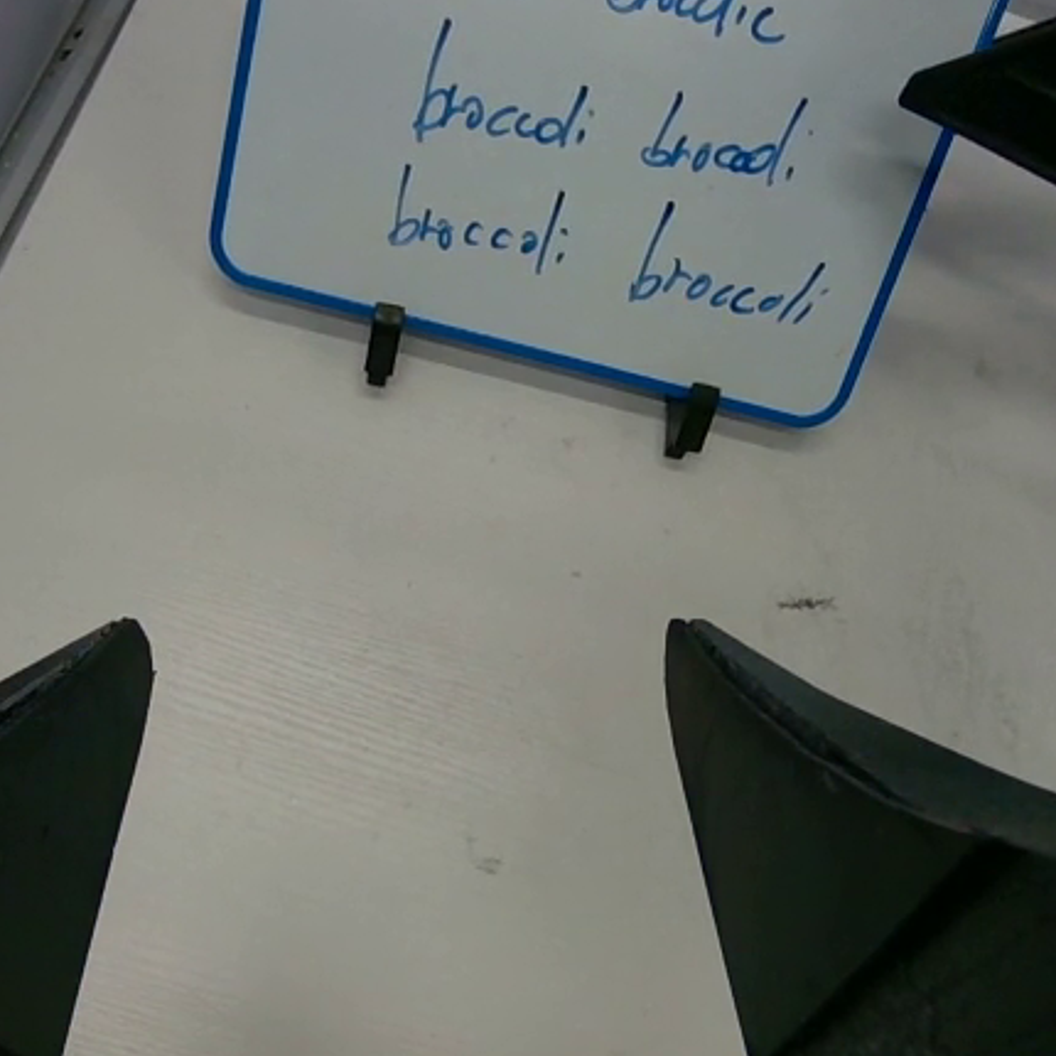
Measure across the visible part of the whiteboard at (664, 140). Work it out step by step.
Physical size ≈ 30.3 cm
Endpoints: (239, 71), (932, 184)
Apparent size = √((932 − 239)² + (184 − 71)²) = 702 px
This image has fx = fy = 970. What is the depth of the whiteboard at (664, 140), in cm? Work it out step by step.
Distance = focal length × physical size ÷ apparent size = 970 × 30.3 ÷ 702 = 41.9 cm
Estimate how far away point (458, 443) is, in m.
0.457
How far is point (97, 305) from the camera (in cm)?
45.7
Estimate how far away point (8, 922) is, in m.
0.103
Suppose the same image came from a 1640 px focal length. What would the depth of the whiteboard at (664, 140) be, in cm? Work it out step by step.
Distance = focal length × physical size ÷ apparent size = 1640 × 30.3 ÷ 702 = 70.8 cm
